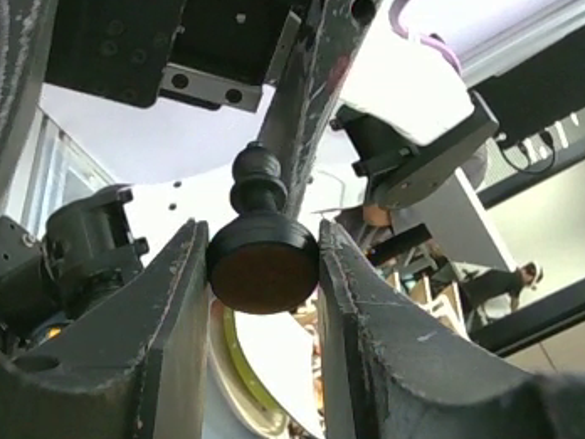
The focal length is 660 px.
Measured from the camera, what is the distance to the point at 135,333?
83 mm

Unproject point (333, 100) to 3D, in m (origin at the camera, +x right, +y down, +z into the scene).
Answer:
(0.012, -0.034, 0.187)

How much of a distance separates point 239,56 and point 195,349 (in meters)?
0.165

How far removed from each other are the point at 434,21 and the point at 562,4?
0.537 feet

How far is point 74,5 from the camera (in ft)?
0.644

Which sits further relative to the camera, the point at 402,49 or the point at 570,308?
the point at 570,308

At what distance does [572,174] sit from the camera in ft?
15.827

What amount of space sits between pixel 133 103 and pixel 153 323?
0.148 m

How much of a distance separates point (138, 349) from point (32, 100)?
0.114 m

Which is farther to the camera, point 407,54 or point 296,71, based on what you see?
point 407,54

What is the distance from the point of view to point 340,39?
7.33 inches

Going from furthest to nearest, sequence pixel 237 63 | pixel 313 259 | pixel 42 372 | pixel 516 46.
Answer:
pixel 516 46 > pixel 237 63 > pixel 313 259 > pixel 42 372

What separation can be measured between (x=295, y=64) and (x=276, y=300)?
0.110 meters

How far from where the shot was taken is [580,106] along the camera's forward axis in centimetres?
93.9

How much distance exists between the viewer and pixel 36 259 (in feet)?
1.798

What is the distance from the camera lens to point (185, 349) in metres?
0.080

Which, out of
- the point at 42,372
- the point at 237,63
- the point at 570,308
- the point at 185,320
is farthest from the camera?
the point at 570,308

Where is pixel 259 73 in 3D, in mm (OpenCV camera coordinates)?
(-12, -53, 232)

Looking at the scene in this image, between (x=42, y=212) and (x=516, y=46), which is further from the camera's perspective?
(x=516, y=46)

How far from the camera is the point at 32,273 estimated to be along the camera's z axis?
0.540 metres

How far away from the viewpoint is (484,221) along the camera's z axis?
1056 millimetres

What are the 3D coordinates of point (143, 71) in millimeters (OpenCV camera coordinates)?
(-49, -49, 213)

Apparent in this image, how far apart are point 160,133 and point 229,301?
79.1cm
